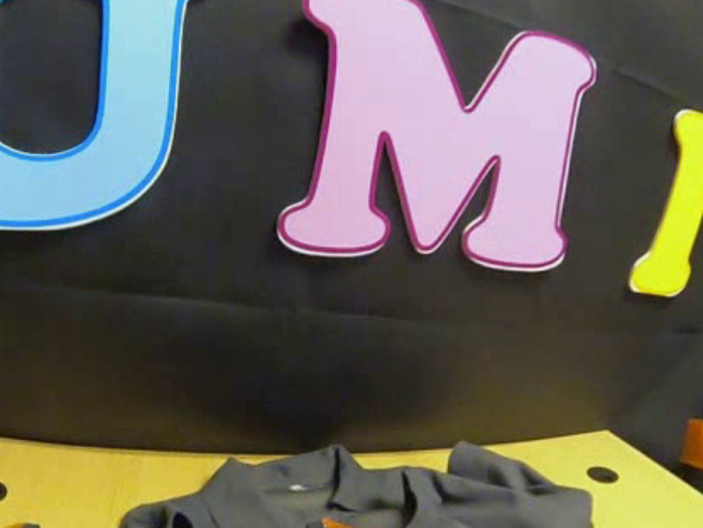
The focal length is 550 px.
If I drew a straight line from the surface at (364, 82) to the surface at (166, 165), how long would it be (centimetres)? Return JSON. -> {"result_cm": 21.1}
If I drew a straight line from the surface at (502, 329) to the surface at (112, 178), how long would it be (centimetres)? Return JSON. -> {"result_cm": 49.4}
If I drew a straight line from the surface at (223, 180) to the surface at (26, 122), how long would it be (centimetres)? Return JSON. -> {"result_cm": 19.8}
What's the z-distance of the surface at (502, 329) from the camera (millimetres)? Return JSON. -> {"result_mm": 665}
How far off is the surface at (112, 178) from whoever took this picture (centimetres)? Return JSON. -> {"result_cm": 45.6}
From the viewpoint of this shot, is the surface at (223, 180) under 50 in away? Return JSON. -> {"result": true}
